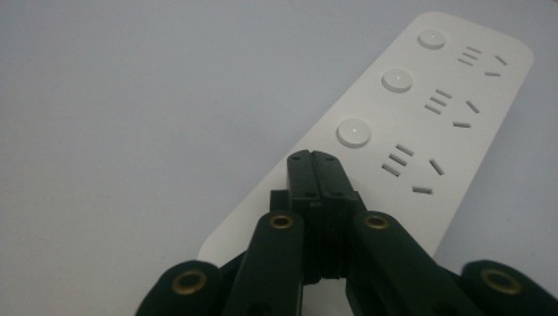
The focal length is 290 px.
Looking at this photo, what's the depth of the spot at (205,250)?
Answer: ~10.2 centimetres.
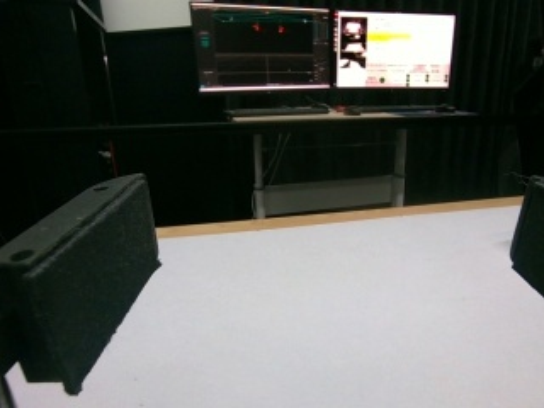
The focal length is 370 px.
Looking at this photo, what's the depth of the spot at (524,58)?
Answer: ~200.4 centimetres.
